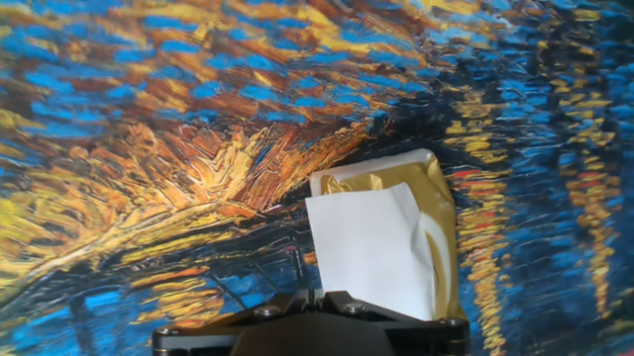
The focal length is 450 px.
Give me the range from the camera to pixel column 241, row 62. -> 311 mm
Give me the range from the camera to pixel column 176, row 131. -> 297 mm
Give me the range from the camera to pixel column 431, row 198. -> 305 mm
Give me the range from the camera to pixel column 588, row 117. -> 433 mm
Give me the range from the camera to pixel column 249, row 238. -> 316 mm
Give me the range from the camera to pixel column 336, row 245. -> 287 mm
